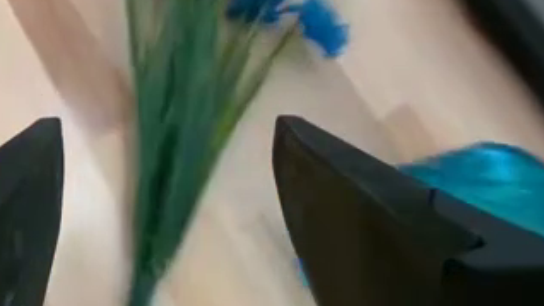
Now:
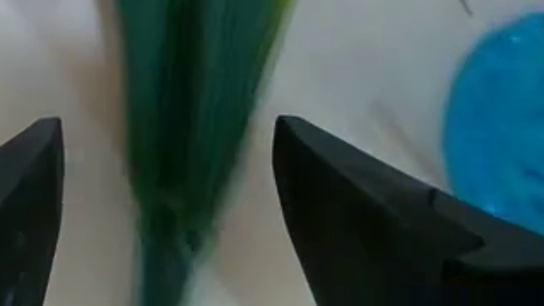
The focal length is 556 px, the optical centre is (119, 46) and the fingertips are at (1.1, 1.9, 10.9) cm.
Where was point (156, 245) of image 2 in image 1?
[140, 265]
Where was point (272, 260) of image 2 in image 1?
[200, 288]
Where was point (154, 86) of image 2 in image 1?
[149, 186]
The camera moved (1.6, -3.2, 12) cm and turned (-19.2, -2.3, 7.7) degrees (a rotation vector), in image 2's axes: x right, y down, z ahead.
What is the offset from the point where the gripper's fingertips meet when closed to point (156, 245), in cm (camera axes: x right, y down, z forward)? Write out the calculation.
Same point in image 1: (140, 265)
Lens distortion: small
With the camera's turn undone = (140, 265) rotated by (19.2, 2.3, -7.7) degrees = (176, 63)
Parallax in y = 63 - 245 = -182 px
Pixels from centre = 63 - 46 = 17 px
Depth = (focal length * move down - pixels from centre * move ahead) / parallax = (556 * (-3.2) - 17 * 12) / (-182) = (-1779.2 - 204) / (-182) = -1983.2 / (-182) = 10.9 cm
Right of the camera = (x - centre x) * depth / focal length = (156 - 119) * 10.9 / 556 = 0.7 cm
Down from the camera = (y - centre y) * depth / focal length = (245 - 46) * 10.9 / 556 = 3.9 cm
From the fingertips = (right, down, depth) - fingertips = (0.7, 3.9, 10.9) - (1.1, 1.9, 10.9) = (-0.4, 2.0, 0.0) cm
If I closed now, would that point be between the fingertips? no
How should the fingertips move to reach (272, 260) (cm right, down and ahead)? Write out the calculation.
Same point in image 1: (200, 288)
Lens distortion: small
With the camera's turn undone = (200, 288) rotated by (19.2, 2.3, -7.7) degrees = (233, 76)
Parallax in y = 76 - 260 = -184 px
Pixels from centre = 76 - 46 = 30 px
Depth = (focal length * move down - pixels from centre * move ahead) / parallax = (556 * (-3.2) - 30 * 12) / (-184) = (-1779.2 - 360) / (-184) = -2139.2 / (-184) = 11.6 cm
Right of the camera = (x - centre x) * depth / focal length = (272 - 119) * 11.6 / 556 = 3.2 cm
Down from the camera = (y - centre y) * depth / focal length = (260 - 46) * 11.6 / 556 = 4.5 cm
From the fingertips = (right, down, depth) - fingertips = (3.2, 4.5, 11.6) - (1.1, 1.9, 10.9) = (2.1, 2.6, 0.7) cm
If I closed now, would that point be between the fingertips? no
